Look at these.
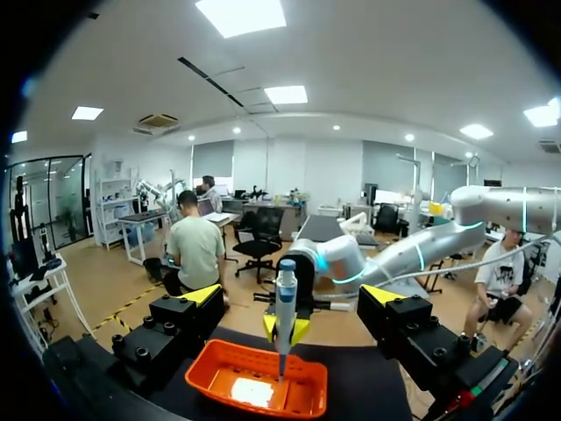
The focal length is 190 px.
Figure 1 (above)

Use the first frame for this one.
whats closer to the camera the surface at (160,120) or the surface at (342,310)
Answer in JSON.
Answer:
{"estimate": "surface at (342,310)"}
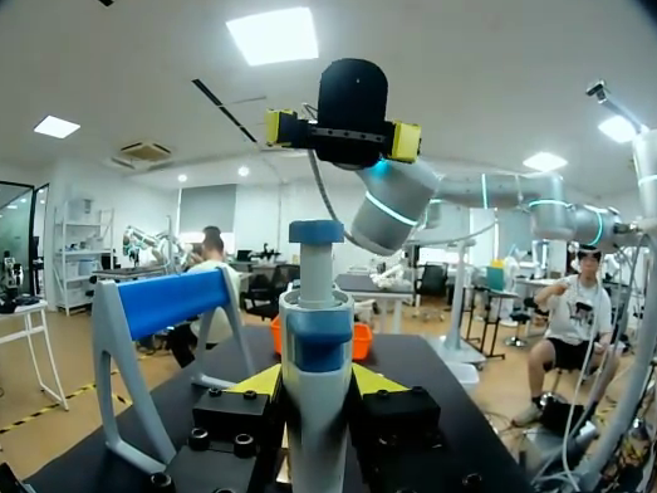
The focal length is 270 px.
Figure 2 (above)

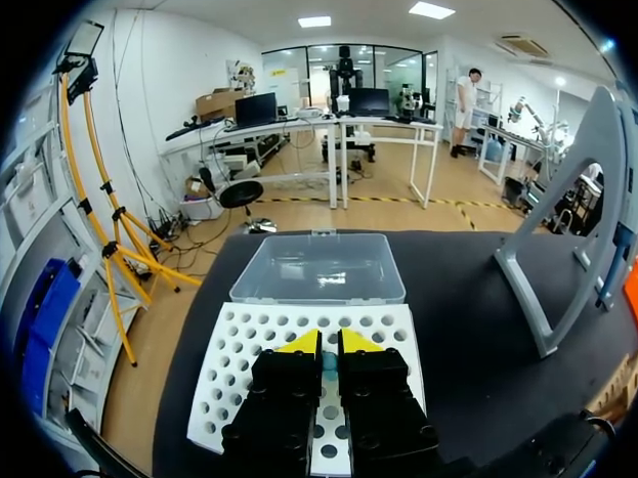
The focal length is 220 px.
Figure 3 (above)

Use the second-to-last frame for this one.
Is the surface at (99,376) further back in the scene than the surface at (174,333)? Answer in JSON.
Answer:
{"estimate": false}
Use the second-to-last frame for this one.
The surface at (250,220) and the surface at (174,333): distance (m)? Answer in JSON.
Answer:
{"estimate_m": 4.27}
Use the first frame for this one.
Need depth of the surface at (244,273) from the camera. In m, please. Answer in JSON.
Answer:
{"estimate_m": 2.43}
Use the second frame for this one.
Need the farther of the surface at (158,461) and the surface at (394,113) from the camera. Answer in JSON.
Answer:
{"estimate": "surface at (394,113)"}
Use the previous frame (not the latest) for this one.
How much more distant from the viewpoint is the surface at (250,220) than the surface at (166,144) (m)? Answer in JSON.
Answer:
{"estimate_m": 2.49}
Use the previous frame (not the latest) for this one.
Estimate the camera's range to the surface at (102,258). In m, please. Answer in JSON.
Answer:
{"estimate_m": 3.58}
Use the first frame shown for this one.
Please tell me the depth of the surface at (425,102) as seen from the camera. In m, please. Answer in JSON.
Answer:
{"estimate_m": 1.83}
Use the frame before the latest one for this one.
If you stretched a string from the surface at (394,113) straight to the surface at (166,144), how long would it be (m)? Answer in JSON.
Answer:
{"estimate_m": 3.22}
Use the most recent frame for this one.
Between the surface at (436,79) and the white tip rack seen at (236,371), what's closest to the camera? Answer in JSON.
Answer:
{"estimate": "white tip rack seen at (236,371)"}
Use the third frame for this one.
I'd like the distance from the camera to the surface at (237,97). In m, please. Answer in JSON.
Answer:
{"estimate_m": 2.65}
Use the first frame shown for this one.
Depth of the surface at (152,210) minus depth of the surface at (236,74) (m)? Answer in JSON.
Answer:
{"estimate_m": 0.94}
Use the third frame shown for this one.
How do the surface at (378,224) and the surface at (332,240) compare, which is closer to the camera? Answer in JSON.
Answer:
{"estimate": "surface at (332,240)"}
